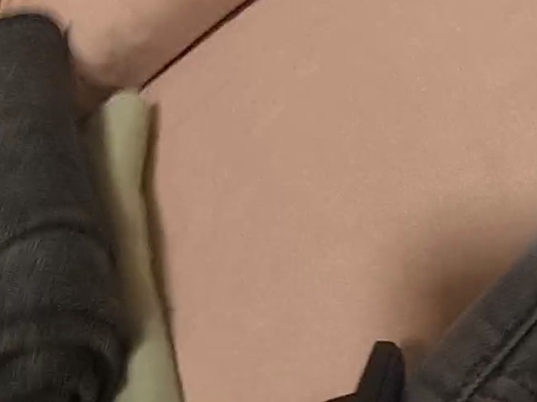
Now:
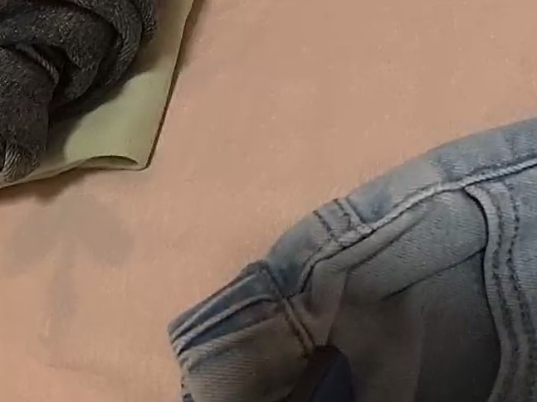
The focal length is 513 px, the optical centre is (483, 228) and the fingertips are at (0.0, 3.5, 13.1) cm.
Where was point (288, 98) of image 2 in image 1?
[262, 323]
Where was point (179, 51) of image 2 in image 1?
[161, 306]
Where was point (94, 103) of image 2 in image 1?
[111, 397]
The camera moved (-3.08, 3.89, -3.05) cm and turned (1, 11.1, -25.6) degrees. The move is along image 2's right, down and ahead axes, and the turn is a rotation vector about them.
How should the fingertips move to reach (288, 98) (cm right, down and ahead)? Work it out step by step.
Same point in image 1: (262, 323)
Lens distortion: large, but it has little effect on this depth
Corrected for the turn = (262, 323) rotated by (-1, -11.1, 25.6) degrees = (109, 203)
Parallax in x = 109 - 288 = -179 px
Pixels from centre = 109 - 483 = -374 px
Depth = (focal length * move right - pixels from centre * move ahead) / parallax = (513 * (-3.08) - (-374) * (-3.05)) / (-179) = (-1580.04 - 1140.7) / (-179) = -2720.74 / (-179) = 15.2 cm
Right of the camera ~ -6.2 cm
Down from the camera ~ -4.2 cm
Offset = (right, down, depth) - fingertips = (-6.2, -4.2, 15.2) - (0.0, 3.5, 13.1) = (-6.2, -7.7, 2.1) cm
Would closing now pinch that exact spot? no
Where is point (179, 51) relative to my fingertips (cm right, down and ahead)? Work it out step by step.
Same point in image 1: (161, 306)
Lens distortion: large, but it has little effect on this depth
Corrected for the turn = (161, 306) rotated by (-1, -11.1, 25.6) degrees = (-1, 133)
Parallax in x = -1 - 179 = -180 px
Pixels from centre = -1 - 483 = -484 px
Depth = (focal length * move right - pixels from centre * move ahead) / parallax = (513 * (-3.08) - (-484) * (-3.05)) / (-180) = (-1580.04 - 1476.2) / (-180) = -3056.24 / (-180) = 17.0 cm
Right of the camera ~ -12.1 cm
Down from the camera ~ -7.1 cm
Offset = (right, down, depth) - fingertips = (-12.1, -7.1, 17.0) - (0.0, 3.5, 13.1) = (-12.1, -10.6, 3.9) cm
Would closing now pinch that exact spot? no
